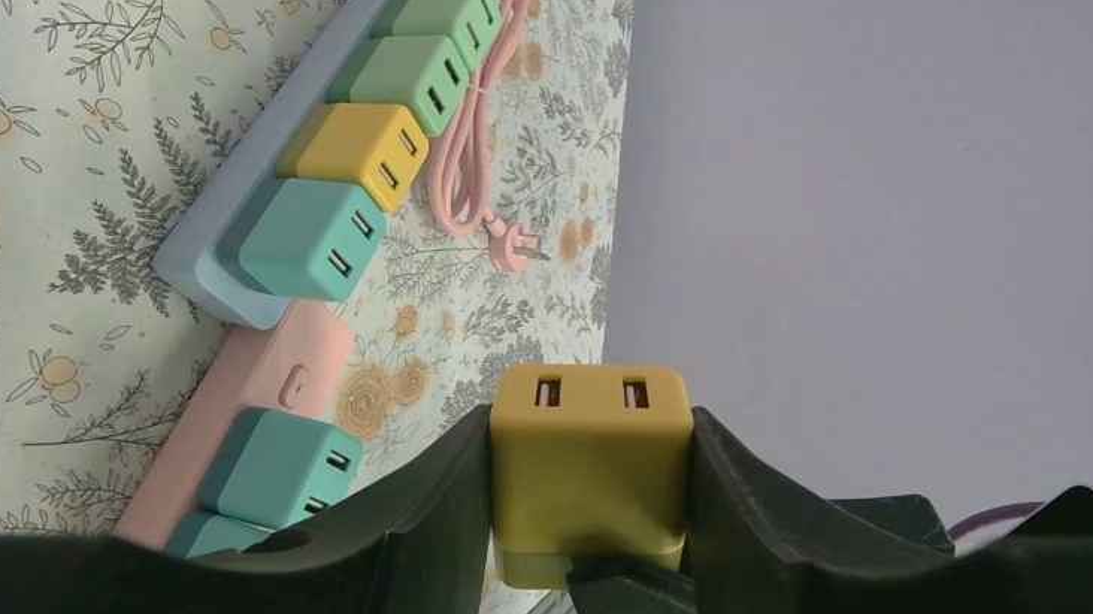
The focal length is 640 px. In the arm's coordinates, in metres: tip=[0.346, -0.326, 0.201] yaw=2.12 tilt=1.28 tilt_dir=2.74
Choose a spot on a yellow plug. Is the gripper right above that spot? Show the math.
Yellow plug: at (592, 423)
Where the gripper would land: (57, 336)
Gap right in the image ~ -0.023 m, ignoring height (the point only appears right of the landing spot because of the viewpoint)
Gap up in the image ~ 0.010 m, ignoring height (the point only appears below the landing spot because of the viewpoint)
Image right, in the arm's axes = (cos(yaw), sin(yaw)) = (cos(2.12), sin(2.12)) = (-0.522, 0.853)
Image up, in the arm's axes = (-sin(yaw), cos(yaw)) = (-0.853, -0.522)
Move = gap right * image right + gap up * image up = -0.023 * (-0.522, 0.853) + 0.010 * (-0.853, -0.522) = (0.003, -0.025) m
New position = tip + move = (0.346, -0.326) + (0.003, -0.025) = (0.349, -0.351) m
Length of the move = sqrt(0.003**2 + (-0.025)**2) = 0.025 m
Lined up (within 0.02 m)? 0.025 >= 0.02, so no
